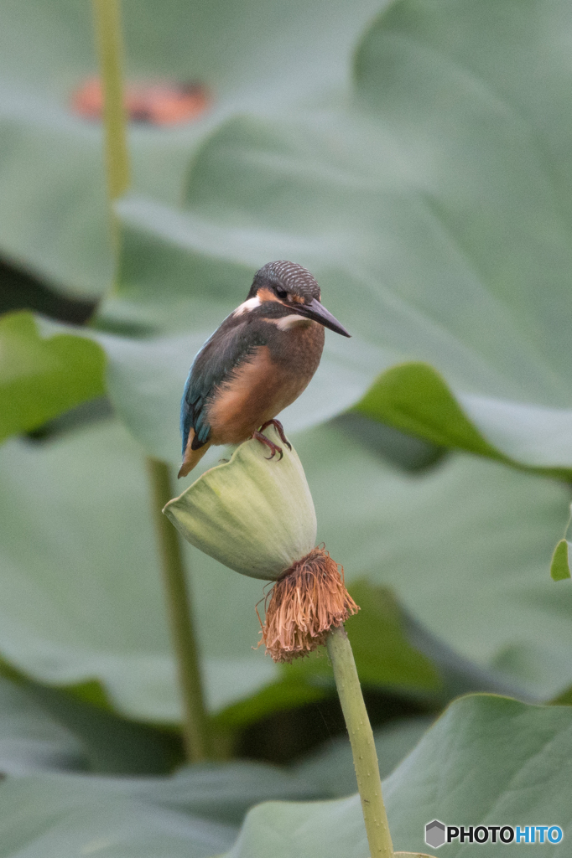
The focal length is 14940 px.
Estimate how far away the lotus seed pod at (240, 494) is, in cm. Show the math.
Endpoints: (185, 538), (295, 450)
Real size ~ 7.1 cm
Size in pixels = sqrt((295 - 185)**2 + (538 - 450)**2) = 141 px
Distance = focal length * real size / size in pixels = 14940 * 7.1 / 141 = 752.3 cm
